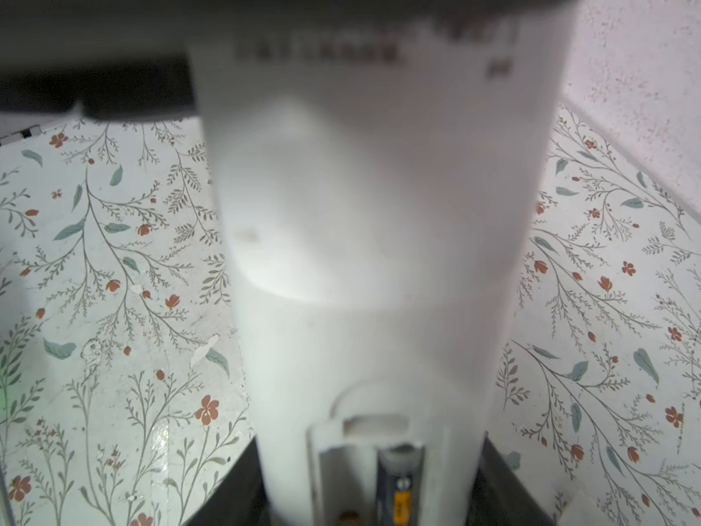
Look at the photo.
The nearer to the camera, of the point at x=107, y=345 and the point at x=604, y=196, is the point at x=107, y=345.
In this image, the depth of the point at x=134, y=383 is roughly 26.0 centimeters.
The point at x=117, y=448 is at a depth of 24.4 centimeters.
From the viewpoint of this photo, the point at x=117, y=251 is 30.1 centimeters away.
Measured from the camera, the closer of the point at x=452, y=452 and the point at x=46, y=383 is the point at x=452, y=452.
From the point at x=117, y=251 to the point at x=452, y=452 it is 34.8 centimeters.
